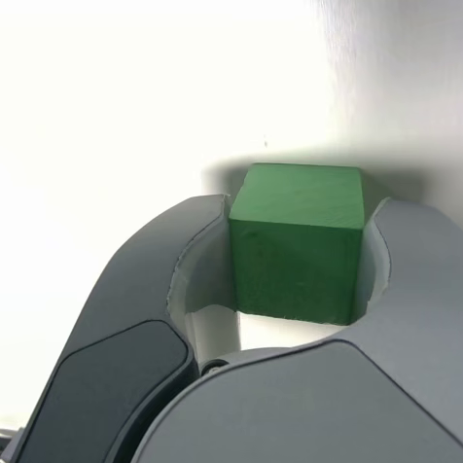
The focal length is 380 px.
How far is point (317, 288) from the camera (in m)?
0.111
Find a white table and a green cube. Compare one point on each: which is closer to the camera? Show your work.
White table: pixel (67, 117), depth ≈ 15.5 cm
Green cube: pixel (299, 238), depth ≈ 10.5 cm
Depths: 10.5 < 15.5
Closer to the camera: green cube
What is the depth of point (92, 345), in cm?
7.1
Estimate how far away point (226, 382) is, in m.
0.058
